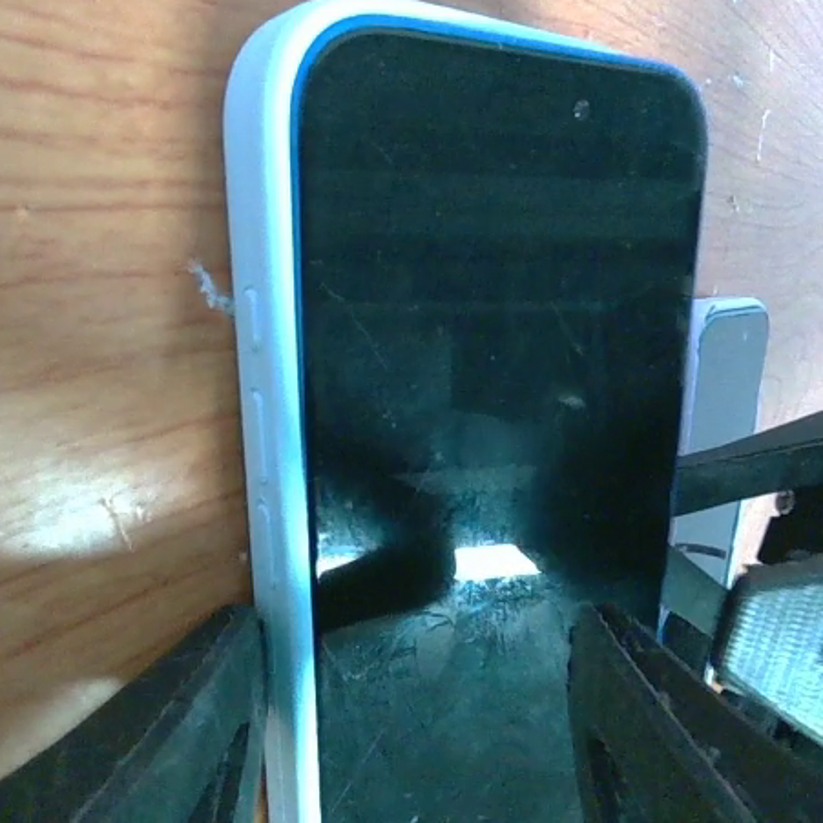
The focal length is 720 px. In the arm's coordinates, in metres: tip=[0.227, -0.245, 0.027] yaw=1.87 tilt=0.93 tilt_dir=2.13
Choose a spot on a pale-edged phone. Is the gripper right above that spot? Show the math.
Pale-edged phone: pixel (464, 192)
Spot straight below the gripper: (404, 642)
Gap right in the picture ≈ 0.009 m
Gap up in the picture ≈ 0.059 m
Picture right, in the arm's axes = (cos(yaw), sin(yaw)) = (cos(1.87), sin(1.87)) = (-0.295, 0.956)
Picture up, in the arm's axes = (-sin(yaw), cos(yaw)) = (-0.956, -0.295)
Move = gap right · picture right + gap up · picture up = 0.009 · (-0.295, 0.956) + 0.059 · (-0.956, -0.295) = (-0.059, -0.009) m
Goal = tip + move = (0.227, -0.245) + (-0.059, -0.009) = (0.168, -0.254) m
Distance to move = √((-0.059)² + (-0.009)²) = 0.060 m
Lined up (within 0.02 m)? 0.060 ≥ 0.02, so no
